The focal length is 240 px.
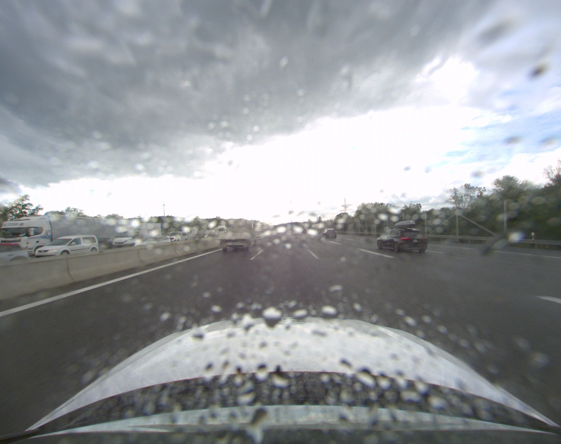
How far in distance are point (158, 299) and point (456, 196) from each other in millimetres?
94664

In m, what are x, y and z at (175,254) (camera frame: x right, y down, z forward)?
(-6.31, 1.91, 14.24)

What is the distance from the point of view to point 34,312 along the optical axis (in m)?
4.76

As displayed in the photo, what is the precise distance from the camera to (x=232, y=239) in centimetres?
1493

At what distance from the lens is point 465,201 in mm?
75205

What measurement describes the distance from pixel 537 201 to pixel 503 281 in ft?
173

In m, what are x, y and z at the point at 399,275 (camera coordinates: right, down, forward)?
(3.66, 1.64, 7.21)

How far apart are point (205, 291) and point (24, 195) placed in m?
79.7

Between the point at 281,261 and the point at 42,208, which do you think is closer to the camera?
the point at 281,261

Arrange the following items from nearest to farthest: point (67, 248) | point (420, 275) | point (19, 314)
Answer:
point (19, 314)
point (420, 275)
point (67, 248)

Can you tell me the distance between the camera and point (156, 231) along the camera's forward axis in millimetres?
31380

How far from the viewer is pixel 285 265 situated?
32.7ft

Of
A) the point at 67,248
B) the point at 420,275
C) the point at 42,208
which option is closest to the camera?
the point at 420,275

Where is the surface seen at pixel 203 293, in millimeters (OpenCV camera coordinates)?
(-1848, 1690, 5669)

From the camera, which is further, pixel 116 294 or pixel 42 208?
pixel 42 208

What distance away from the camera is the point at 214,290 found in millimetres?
5965

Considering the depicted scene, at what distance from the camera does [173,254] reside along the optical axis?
14.0 metres

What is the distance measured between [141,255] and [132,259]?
657 mm

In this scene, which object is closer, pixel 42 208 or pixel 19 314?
pixel 19 314

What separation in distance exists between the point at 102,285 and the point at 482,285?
1021cm

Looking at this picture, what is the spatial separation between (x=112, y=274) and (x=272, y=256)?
7488 millimetres

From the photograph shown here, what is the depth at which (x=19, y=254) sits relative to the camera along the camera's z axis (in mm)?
11995

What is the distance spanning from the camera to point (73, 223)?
28086 mm
